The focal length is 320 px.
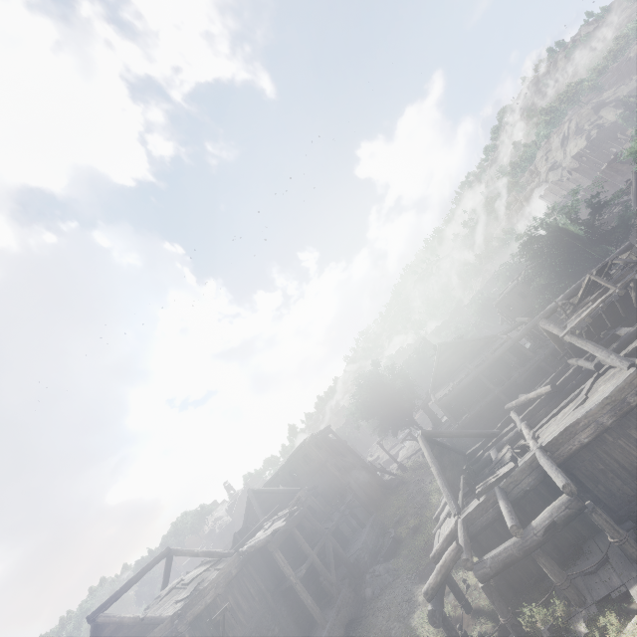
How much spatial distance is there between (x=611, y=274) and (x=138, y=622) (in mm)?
28577

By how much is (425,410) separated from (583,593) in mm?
26400

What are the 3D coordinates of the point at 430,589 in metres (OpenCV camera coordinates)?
(4.27, 10.33, 12.13)

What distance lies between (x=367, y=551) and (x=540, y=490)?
14.9 meters

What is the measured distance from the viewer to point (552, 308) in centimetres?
1658

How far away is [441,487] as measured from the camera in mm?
15594

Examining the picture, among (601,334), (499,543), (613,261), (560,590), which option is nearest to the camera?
(560,590)

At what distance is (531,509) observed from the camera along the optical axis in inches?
492

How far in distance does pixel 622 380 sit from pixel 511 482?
5634 millimetres

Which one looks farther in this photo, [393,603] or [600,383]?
[393,603]

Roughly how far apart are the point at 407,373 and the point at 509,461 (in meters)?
32.6

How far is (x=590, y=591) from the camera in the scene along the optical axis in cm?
1005

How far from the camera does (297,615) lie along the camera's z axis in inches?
739

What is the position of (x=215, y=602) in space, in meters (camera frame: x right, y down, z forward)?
(-5.34, 14.72, 16.50)

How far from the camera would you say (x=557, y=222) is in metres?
28.6

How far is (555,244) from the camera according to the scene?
103ft

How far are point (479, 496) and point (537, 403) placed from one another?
7.71 meters

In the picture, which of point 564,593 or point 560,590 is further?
point 560,590

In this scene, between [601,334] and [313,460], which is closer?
[601,334]

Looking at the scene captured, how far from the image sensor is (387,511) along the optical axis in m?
30.2

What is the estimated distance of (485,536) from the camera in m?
13.2

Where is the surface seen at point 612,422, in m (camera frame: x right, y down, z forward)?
(10.73, 3.79, 11.62)

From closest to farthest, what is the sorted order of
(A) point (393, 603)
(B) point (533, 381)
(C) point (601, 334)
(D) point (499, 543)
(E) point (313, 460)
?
(D) point (499, 543), (A) point (393, 603), (C) point (601, 334), (B) point (533, 381), (E) point (313, 460)
